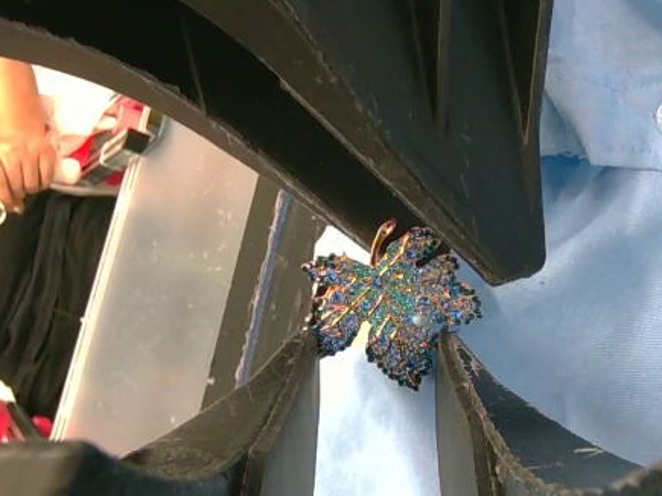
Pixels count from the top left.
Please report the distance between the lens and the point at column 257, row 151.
0.126 meters

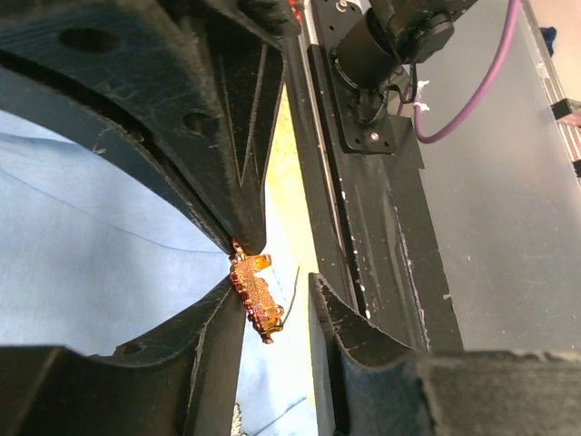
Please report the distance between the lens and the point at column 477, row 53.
0.556 meters

